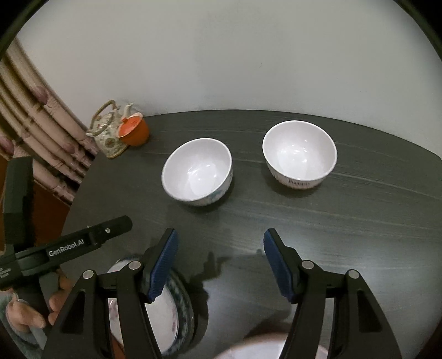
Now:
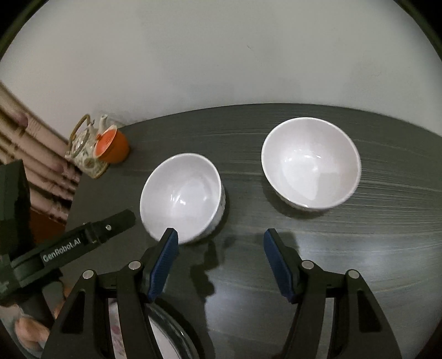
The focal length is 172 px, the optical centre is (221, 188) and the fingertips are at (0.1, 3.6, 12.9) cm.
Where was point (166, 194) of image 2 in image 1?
[184, 170]
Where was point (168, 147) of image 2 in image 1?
[186, 136]
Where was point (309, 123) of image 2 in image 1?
[300, 124]
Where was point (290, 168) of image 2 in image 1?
[284, 158]
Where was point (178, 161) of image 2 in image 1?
[198, 143]
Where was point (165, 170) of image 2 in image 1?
[185, 150]
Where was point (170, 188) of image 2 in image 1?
[188, 165]
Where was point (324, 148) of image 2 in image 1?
[311, 144]
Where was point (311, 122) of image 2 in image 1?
[302, 124]
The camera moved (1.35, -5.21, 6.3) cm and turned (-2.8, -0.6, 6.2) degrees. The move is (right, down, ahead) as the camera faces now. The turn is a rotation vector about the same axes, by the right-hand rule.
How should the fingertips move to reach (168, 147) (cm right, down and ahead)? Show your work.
Match in image 1: (186, 136)
Lens distortion: small
With the camera's turn undone = (186, 136) rotated by (2.8, 0.6, -6.2) degrees = (181, 131)
Disparity in y = 131 - 147 = -16 px
Pixels from centre = 131 - 188 = -57 px
Depth = (focal length * move down - pixels from centre * move ahead) / disparity = (172 * (-5.21) - (-57) * 6.3) / (-16) = (-896.12 - (-359.1)) / (-16) = -537.02 / (-16) = 33.6 cm
Right of the camera ≈ -10.8 cm
Down from the camera ≈ -8.4 cm
From the fingertips = (right, down, depth) - fingertips = (-10.8, -8.4, 33.6) - (0.1, 3.6, 12.9) = (-10.9, -12.0, 20.7) cm
Between the fingers? no
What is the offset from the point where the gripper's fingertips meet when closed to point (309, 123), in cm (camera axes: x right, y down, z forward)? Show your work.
Match in image 1: (300, 124)
Lens distortion: too large to triangulate
Depth ≈ 19.1 cm
Right of the camera ≈ 11.5 cm
Down from the camera ≈ -8.5 cm
From the fingertips = (right, down, depth) - fingertips = (11.5, -8.5, 19.1) - (0.1, 3.6, 12.9) = (11.4, -12.1, 6.2) cm
Between the fingers? no
